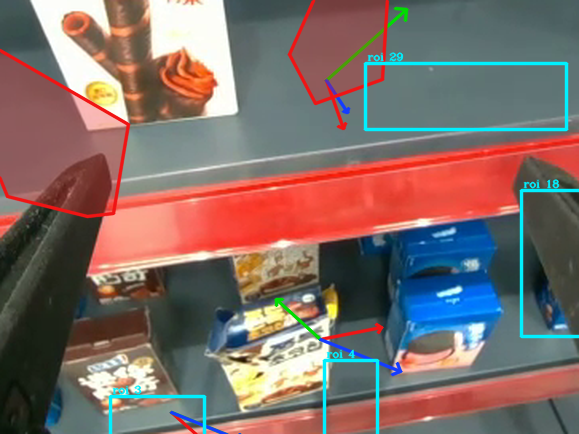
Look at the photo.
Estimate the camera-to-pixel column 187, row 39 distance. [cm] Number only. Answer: 23
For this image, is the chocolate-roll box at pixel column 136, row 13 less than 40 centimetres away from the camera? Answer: yes
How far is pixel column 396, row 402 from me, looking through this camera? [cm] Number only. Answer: 57
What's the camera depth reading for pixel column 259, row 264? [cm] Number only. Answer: 59
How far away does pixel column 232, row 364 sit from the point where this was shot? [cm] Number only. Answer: 47
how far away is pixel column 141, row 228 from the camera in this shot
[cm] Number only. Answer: 24
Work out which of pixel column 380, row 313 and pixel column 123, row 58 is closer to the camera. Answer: pixel column 123, row 58
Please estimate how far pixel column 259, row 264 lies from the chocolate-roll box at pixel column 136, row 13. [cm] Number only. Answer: 40
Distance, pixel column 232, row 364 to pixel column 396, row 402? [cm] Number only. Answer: 21
